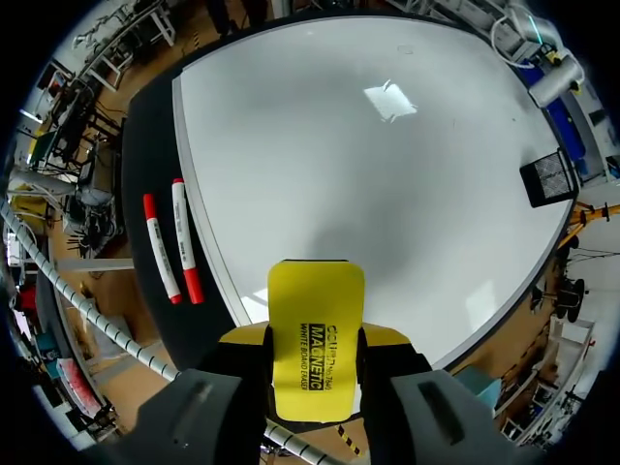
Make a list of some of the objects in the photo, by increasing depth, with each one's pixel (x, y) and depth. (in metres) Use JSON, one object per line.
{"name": "red and white marker", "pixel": [172, 291], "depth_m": 0.182}
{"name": "red and white marker", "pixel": [182, 230], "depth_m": 0.186}

